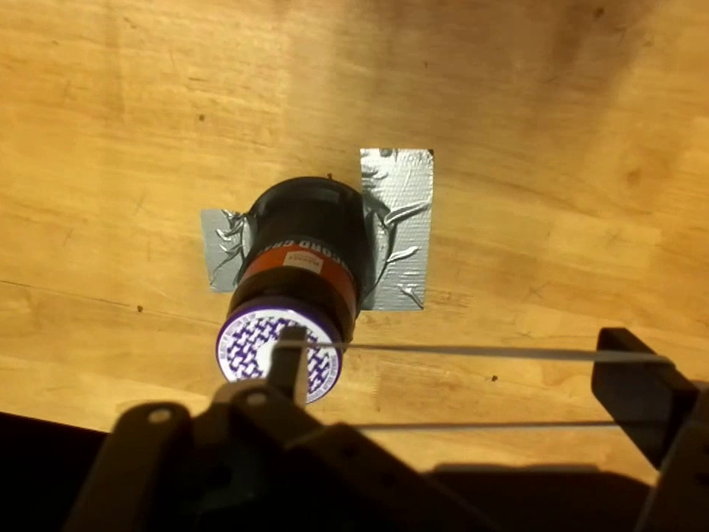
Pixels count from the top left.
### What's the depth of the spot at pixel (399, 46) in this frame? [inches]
approx. 13.1 inches

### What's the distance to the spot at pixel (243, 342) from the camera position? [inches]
approx. 11.0 inches

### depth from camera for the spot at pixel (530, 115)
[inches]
approx. 13.7 inches

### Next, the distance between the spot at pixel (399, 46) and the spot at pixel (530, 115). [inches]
approx. 3.7 inches

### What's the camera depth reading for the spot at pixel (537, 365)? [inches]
approx. 17.2 inches

